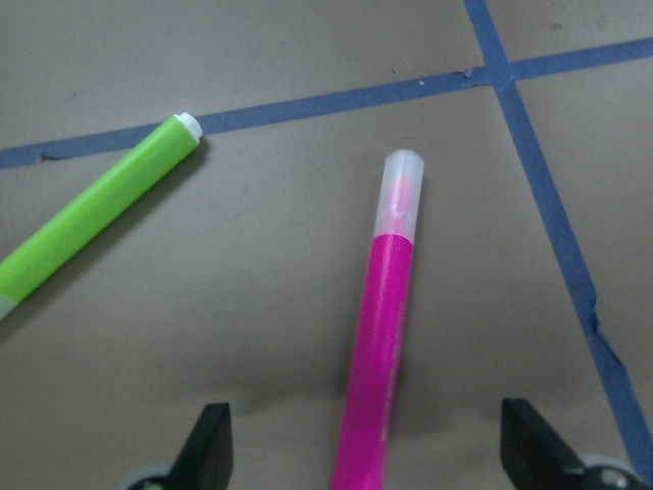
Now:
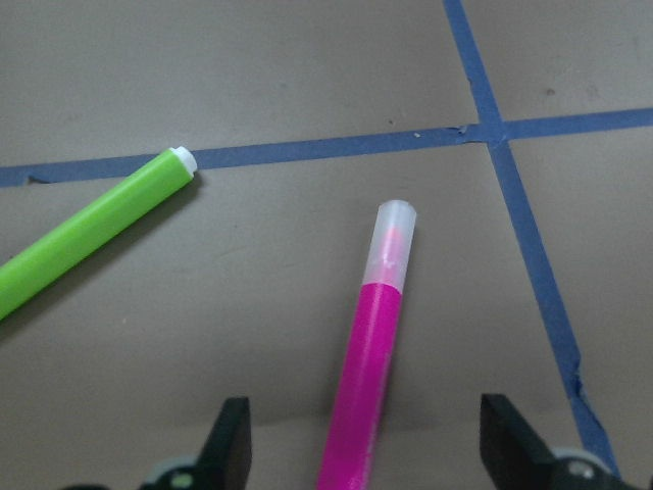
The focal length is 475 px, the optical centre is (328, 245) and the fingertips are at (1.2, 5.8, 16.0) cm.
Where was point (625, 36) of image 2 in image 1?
out of view
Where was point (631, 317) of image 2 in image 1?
[647, 252]
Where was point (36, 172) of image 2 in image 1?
[46, 149]
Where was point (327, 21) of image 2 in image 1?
out of view
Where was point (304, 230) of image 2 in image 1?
[313, 187]
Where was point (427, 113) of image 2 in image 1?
[430, 60]
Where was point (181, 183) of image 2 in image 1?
[187, 150]
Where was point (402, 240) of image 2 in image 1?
[410, 190]
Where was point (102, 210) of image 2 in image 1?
[112, 183]
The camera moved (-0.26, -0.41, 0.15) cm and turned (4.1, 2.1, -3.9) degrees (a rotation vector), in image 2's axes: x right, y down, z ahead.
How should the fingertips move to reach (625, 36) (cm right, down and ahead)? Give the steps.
Same point in image 1: out of view, so can't triangulate
Depth ≈ 24.0 cm
Right of the camera = (x - centre x) · depth / focal length = (625 - 328) · 24.0 / 475 = 15.0 cm
Down from the camera = (y - centre y) · depth / focal length = (36 - 245) · 24.0 / 475 = -10.6 cm
Offset = (right, down, depth) - fingertips = (15.0, -10.6, 24.0) - (1.2, 5.8, 16.0) = (13.8, -16.4, 8.0) cm
If I closed now, would that point be between the fingertips? no
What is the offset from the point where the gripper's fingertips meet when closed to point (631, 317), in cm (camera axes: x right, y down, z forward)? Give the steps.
Same point in image 1: (647, 252)
Lens distortion: small
Without the rotation = (647, 252) rotated by (-4.1, -2.1, 3.9) degrees = (622, 306)
Parallax in y = 306 - 317 = -11 px
Pixels from centre = 306 - 245 = 61 px
Depth = (focal length · move down - pixels from centre · move ahead) / parallax = (475 · (-0.41) - 61 · 0.15) / (-11) = (-194.75 - 9.15) / (-11) = -203.9 / (-11) = 18.5 cm
Right of the camera = (x - centre x) · depth / focal length = (631 - 328) · 18.5 / 475 = 11.8 cm
Down from the camera = (y - centre y) · depth / focal length = (317 - 245) · 18.5 / 475 = 2.8 cm
Offset = (right, down, depth) - fingertips = (11.8, 2.8, 18.5) - (1.2, 5.8, 16.0) = (10.6, -3.0, 2.5) cm
If I closed now, would that point be between the fingertips? no
